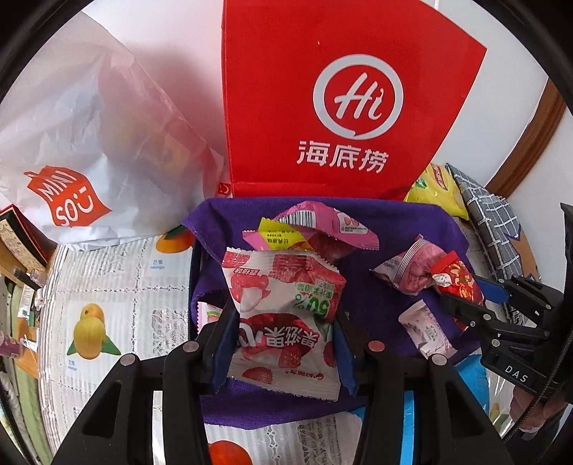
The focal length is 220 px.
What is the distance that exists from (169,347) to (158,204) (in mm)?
136

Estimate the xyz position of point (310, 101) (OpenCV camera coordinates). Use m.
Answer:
(0.023, -0.120, 0.149)

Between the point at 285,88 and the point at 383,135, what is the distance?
0.104 metres

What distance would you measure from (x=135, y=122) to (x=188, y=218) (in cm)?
10.9

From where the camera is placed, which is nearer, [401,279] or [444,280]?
[444,280]

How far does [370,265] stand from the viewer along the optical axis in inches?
9.25

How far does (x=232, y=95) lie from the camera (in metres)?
0.138

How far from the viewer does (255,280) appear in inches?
3.75

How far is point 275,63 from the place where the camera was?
118 millimetres

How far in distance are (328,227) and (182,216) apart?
0.154 m

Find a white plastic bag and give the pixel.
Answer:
(79, 150)

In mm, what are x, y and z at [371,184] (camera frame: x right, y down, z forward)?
(101, -74, 231)

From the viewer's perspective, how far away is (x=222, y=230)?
0.730 ft

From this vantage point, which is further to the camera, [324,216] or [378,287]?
[378,287]

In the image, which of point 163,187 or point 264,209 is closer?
point 163,187

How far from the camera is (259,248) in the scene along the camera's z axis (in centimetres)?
21.3

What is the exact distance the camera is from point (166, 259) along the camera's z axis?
21.5cm

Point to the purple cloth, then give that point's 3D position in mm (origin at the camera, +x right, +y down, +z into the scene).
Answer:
(387, 229), at (136, -25, 264)

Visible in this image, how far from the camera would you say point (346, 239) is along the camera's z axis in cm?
18.0
